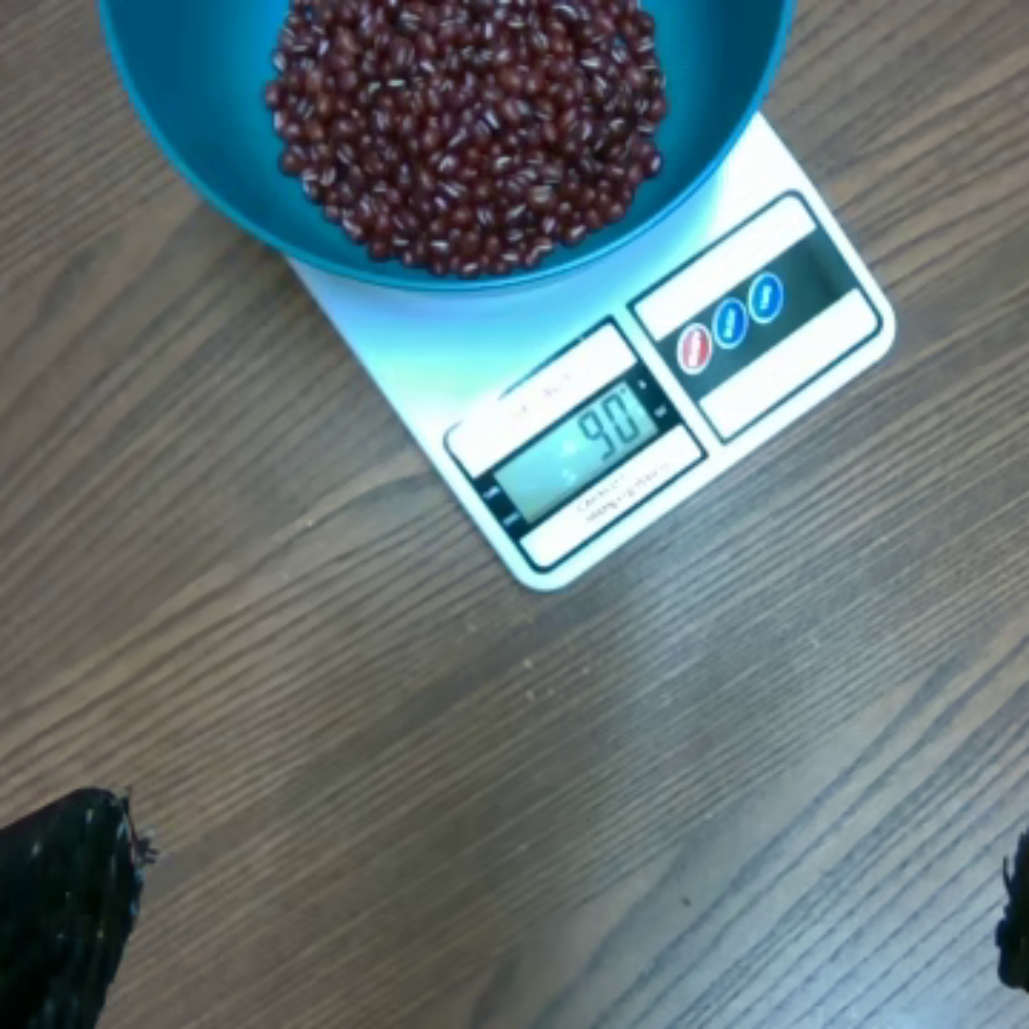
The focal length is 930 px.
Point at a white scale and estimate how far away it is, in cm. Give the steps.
Location: (590, 387)
Endpoints: (416, 435), (796, 166)
Apparent span = sqrt((796 - 416)**2 + (435 - 166)**2) = 466 px
Physical span ~ 15.1 cm
Distance = focal length * physical span / apparent span = 930 * 15.1 / 466 = 30.1 cm
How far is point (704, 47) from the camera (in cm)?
27.3
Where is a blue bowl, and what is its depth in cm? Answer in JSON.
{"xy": [190, 44], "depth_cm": 24.9}
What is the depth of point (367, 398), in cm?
31.8
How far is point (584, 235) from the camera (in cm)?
27.6
